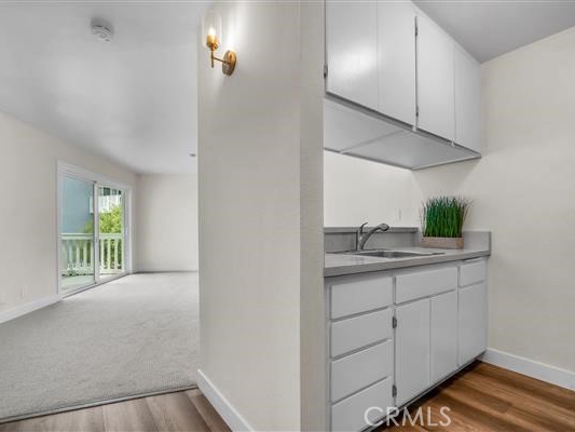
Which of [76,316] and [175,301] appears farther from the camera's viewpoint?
[175,301]

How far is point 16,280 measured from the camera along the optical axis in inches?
145

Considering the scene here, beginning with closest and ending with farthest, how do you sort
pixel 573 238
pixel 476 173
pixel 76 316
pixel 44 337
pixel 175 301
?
pixel 573 238 < pixel 476 173 < pixel 44 337 < pixel 76 316 < pixel 175 301

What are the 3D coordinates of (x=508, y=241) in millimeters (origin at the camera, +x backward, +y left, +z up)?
(-2341, -1689, -194)

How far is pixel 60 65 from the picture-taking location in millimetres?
2438

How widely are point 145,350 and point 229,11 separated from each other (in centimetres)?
265

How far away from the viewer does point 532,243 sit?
7.30 feet

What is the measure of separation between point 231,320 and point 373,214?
6.20 ft

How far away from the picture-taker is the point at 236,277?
1.59m

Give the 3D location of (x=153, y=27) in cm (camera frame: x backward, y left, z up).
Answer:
(-202, 88, 124)

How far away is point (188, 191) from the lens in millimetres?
7515

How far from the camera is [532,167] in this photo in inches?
87.5

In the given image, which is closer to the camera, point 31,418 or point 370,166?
point 31,418

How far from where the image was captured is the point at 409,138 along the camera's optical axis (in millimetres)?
2041

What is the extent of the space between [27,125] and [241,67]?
383cm

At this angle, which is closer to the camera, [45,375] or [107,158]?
[45,375]

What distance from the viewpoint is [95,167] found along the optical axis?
5.43m

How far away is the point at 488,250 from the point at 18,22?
364 cm

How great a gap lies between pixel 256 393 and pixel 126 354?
170 centimetres

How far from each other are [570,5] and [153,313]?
182 inches

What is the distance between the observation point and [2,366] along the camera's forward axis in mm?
2363

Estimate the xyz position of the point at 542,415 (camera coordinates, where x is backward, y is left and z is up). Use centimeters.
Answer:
(-173, -144, -112)

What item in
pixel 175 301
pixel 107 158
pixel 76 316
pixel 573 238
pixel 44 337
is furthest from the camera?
pixel 107 158
